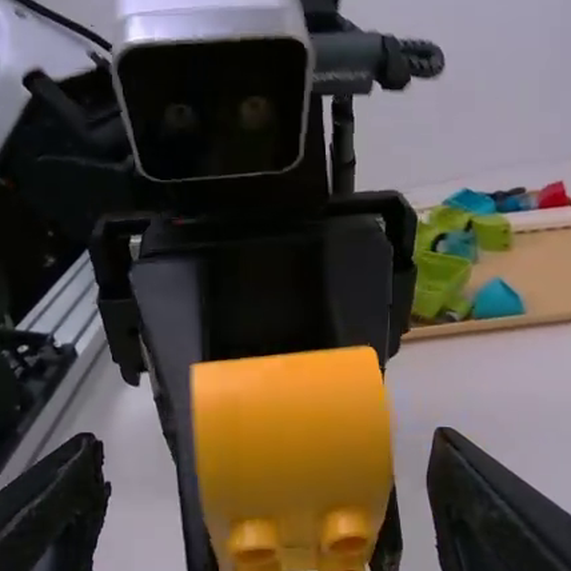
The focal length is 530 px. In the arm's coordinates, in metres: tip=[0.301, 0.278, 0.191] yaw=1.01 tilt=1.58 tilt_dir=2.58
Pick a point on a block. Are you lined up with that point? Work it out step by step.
Block: pixel (291, 442)
Where the gripper would land, going straight down: (266, 459)
Error right in the image ~ 0.007 m
Error up in the image ~ -0.007 m (measured in the arm's xy plane; from this camera angle, the point appears above the landing spot)
Image right, in the arm's axes = (cos(yaw), sin(yaw)) = (cos(1.01), sin(1.01)) = (0.532, 0.847)
Image up, in the arm's axes = (-sin(yaw), cos(yaw)) = (-0.847, 0.532)
Move = error right * image right + error up * image up = 0.007 * (0.532, 0.847) + (-0.007) * (-0.847, 0.532) = (0.010, 0.002) m
Target = tip + move = (0.301, 0.278) + (0.010, 0.002) = (0.311, 0.280) m
Length of the move = sqrt(0.010**2 + 0.002**2) = 0.010 m
Lined up (within 0.02 m)? 0.010 < 0.02, so yes
